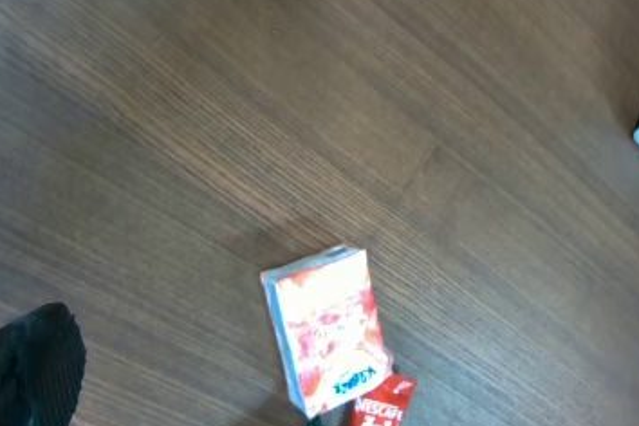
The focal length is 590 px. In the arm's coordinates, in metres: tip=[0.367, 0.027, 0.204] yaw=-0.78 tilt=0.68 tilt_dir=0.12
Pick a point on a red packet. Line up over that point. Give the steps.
Red packet: pixel (379, 408)
Where the gripper would land: (173, 217)
Gap right in the picture ~ 0.115 m
Gap up in the picture ~ -0.111 m
Picture right, in the arm's axes = (cos(yaw), sin(yaw)) = (cos(-0.78), sin(-0.78)) = (0.711, -0.703)
Picture up, in the arm's axes = (-sin(yaw), cos(yaw)) = (0.703, 0.711)
Move = gap right * picture right + gap up * picture up = 0.115 * (0.711, -0.703) + (-0.111) * (0.703, 0.711) = (0.004, -0.160) m
New position = tip + move = (0.367, 0.027) + (0.004, -0.160) = (0.371, -0.133) m
Length of the move = sqrt(0.004**2 + (-0.160)**2) = 0.160 m
Lined up already (within 0.02 m)? 0.160 >= 0.02, so no
